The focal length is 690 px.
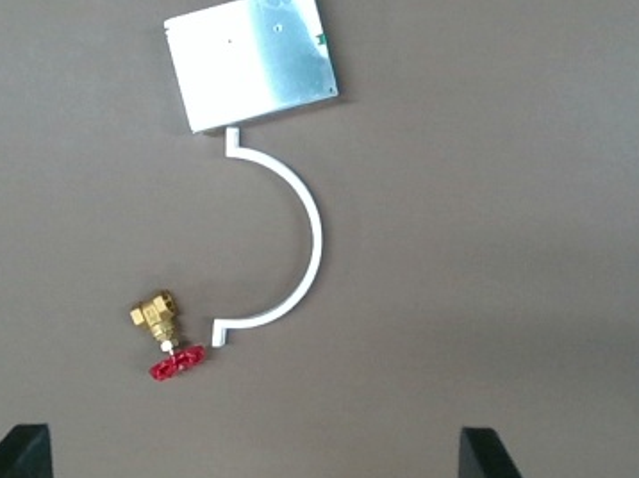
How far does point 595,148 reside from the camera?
2.025ft

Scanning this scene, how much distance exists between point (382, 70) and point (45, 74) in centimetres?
30.9

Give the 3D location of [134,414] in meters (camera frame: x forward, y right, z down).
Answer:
(0.661, -0.176, 0.167)

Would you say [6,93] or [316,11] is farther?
[6,93]

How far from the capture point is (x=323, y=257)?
636mm

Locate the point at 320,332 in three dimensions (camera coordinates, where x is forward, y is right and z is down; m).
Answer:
(0.646, 0.000, 0.086)

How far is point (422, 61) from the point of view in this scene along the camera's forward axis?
0.612 m

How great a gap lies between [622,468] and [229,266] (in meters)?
0.407

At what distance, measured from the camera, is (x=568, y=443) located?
0.653 metres

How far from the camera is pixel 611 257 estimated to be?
24.78 inches

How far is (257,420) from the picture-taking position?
65.8 cm

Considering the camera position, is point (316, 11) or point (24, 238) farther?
point (24, 238)

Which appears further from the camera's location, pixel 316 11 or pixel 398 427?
pixel 398 427

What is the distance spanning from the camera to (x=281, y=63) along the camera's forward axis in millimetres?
580

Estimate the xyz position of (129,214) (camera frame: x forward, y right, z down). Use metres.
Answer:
(0.637, -0.177, -0.023)

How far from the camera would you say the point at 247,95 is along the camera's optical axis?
0.585 m

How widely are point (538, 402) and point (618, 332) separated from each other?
0.316 feet

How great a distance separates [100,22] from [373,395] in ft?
1.395

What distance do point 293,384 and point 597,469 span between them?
0.291 metres

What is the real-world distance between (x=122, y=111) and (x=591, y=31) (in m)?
0.426

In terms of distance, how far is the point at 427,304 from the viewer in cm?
63.9
